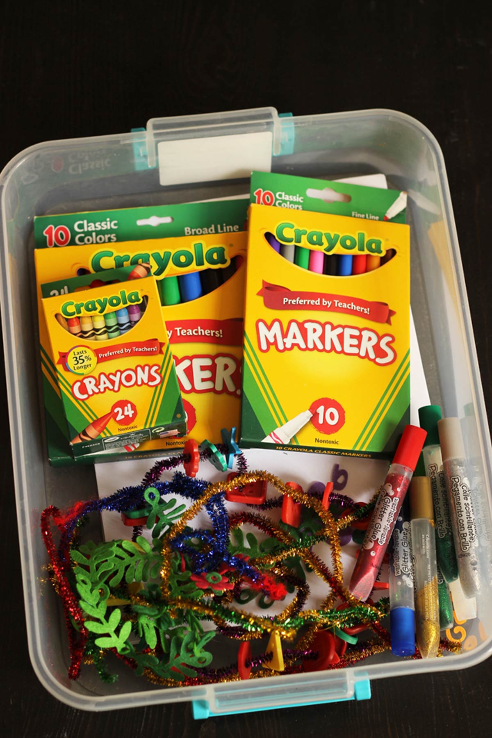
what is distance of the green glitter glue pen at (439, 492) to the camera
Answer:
684 mm
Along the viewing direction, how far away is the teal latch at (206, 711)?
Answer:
653 mm
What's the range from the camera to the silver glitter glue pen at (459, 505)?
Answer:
667 mm
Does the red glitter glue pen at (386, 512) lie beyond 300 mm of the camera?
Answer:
yes
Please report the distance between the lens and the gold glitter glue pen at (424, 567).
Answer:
665 mm
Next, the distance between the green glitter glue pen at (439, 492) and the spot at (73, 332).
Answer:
248 mm
